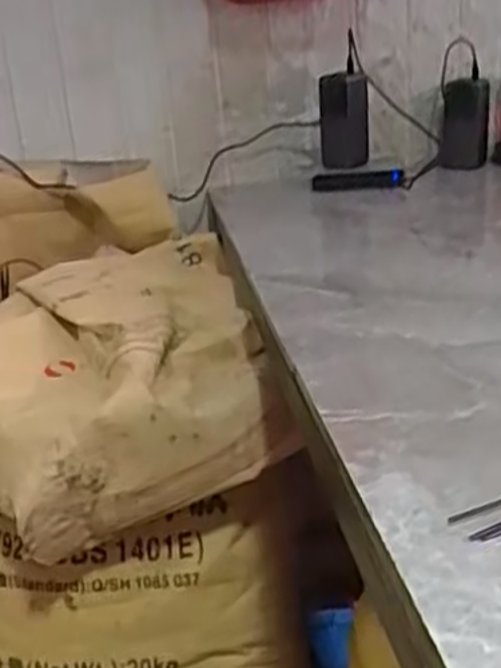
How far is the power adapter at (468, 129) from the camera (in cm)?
127.5
